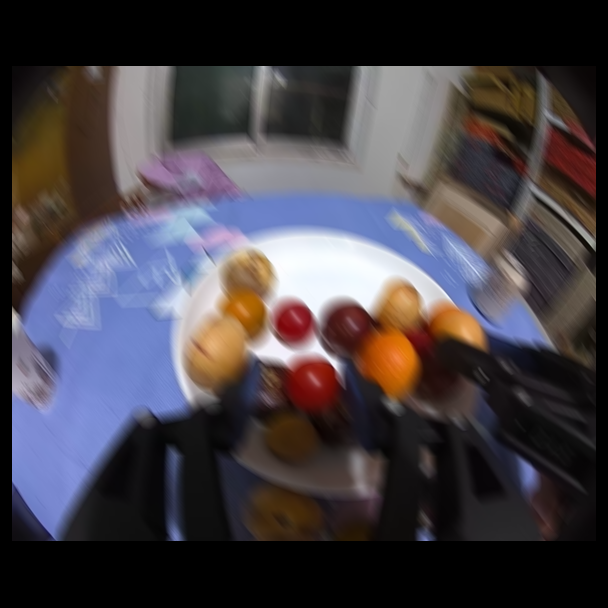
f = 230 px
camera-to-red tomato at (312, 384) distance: 106 millimetres
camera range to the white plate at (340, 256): 253 millimetres
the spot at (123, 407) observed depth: 122 millimetres
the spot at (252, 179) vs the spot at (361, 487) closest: the spot at (361, 487)
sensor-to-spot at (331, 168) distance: 1084 millimetres
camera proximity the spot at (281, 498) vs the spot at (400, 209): the spot at (281, 498)
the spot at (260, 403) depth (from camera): 120 millimetres
